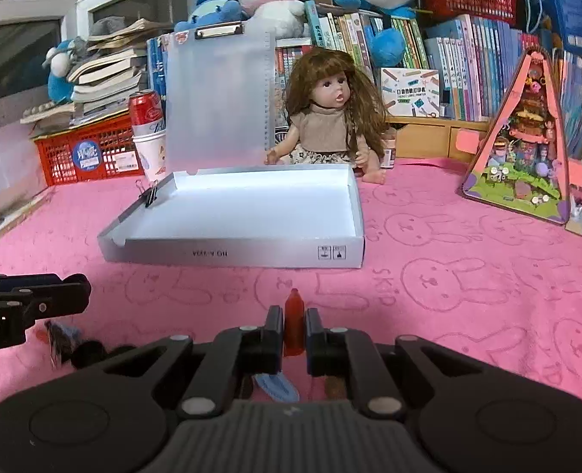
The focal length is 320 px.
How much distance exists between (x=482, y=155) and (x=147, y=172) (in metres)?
0.598

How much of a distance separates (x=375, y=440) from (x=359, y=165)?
45.7 cm

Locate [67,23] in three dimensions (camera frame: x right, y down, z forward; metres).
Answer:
(-0.689, -0.656, 0.630)

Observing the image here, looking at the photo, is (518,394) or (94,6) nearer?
(518,394)

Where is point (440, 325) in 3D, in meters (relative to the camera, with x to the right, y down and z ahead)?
(0.120, 0.072, 0.230)

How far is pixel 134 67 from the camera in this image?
0.532 meters

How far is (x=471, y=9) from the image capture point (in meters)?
0.447

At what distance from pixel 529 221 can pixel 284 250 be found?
0.352 meters

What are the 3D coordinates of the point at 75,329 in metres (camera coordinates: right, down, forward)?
(-0.194, 0.084, 0.231)

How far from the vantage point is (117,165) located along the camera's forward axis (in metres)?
0.641

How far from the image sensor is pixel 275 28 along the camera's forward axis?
0.509 metres

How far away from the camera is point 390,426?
0.161 ft

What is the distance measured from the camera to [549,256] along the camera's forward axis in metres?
0.285

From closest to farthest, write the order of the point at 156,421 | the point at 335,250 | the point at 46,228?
the point at 156,421 → the point at 335,250 → the point at 46,228

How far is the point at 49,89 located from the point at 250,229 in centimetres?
70.8

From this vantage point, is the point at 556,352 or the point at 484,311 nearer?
the point at 556,352

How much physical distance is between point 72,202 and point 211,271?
1.456ft

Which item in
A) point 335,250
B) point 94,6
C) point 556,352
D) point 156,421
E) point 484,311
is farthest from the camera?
point 94,6

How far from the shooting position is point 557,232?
32.8 cm

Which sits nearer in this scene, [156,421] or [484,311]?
[156,421]

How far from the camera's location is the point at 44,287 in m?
0.138

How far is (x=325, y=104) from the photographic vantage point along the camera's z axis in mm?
487

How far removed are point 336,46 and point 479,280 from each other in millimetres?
524
